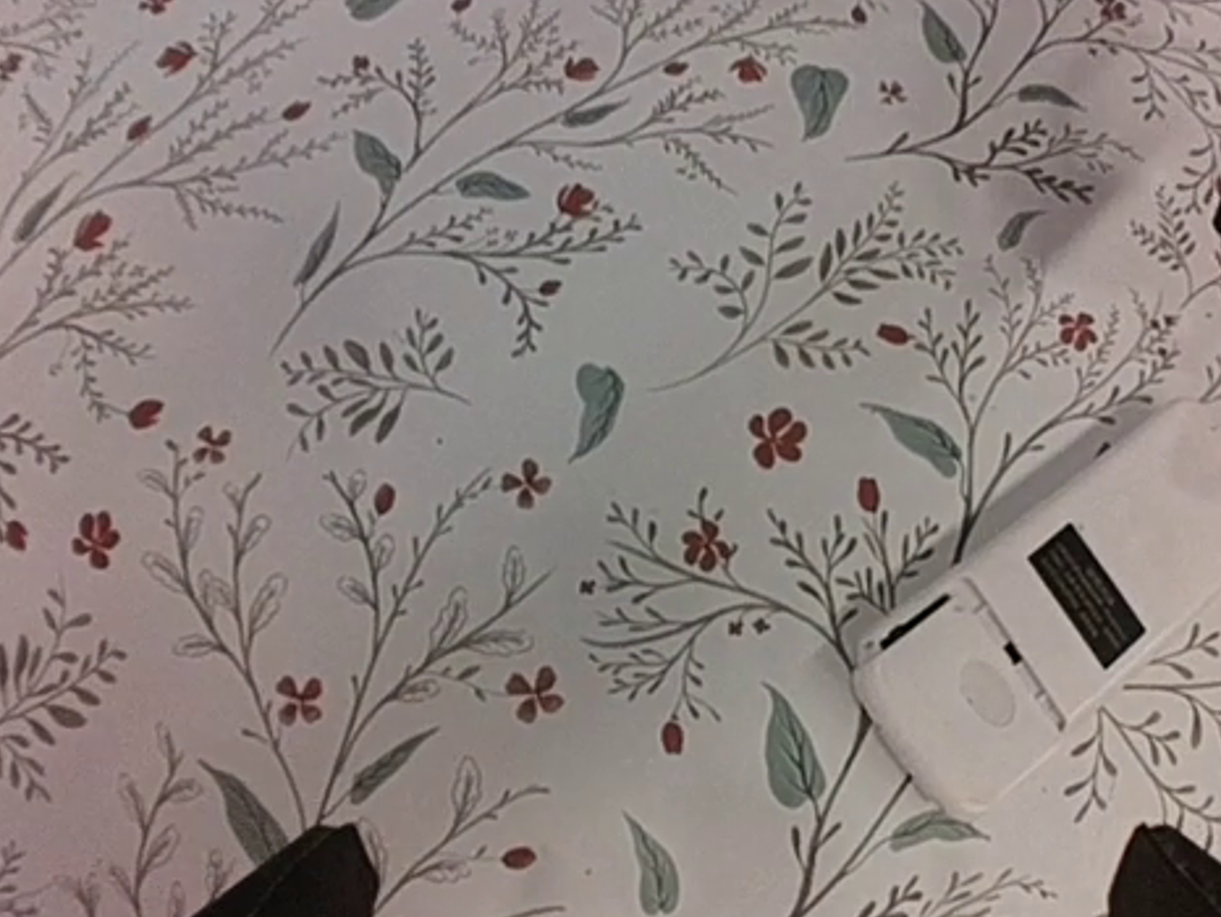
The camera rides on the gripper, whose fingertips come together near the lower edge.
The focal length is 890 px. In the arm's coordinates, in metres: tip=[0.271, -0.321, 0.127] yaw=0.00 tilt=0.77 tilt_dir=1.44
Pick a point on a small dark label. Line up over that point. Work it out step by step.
Small dark label: pixel (1093, 603)
Where the gripper would land: (682, 807)
Offset right in the picture ≈ 0.106 m
Offset up in the picture ≈ 0.049 m
Picture right, in the arm's axes = (cos(yaw), sin(yaw)) = (cos(0.00), sin(0.00)) = (1.000, 0.000)
Picture up, in the arm's axes = (-sin(yaw), cos(yaw)) = (0.000, 1.000)
Move = offset right * picture right + offset up * picture up = 0.106 * (1.000, 0.000) + 0.049 * (0.000, 1.000) = (0.106, 0.049) m
Target = tip + move = (0.271, -0.321) + (0.106, 0.049) = (0.377, -0.272) m
Length of the move = sqrt(0.106^2 + 0.049^2) = 0.117 m
Lined up before the move (within 0.02 m)? 0.117 >= 0.02, so no
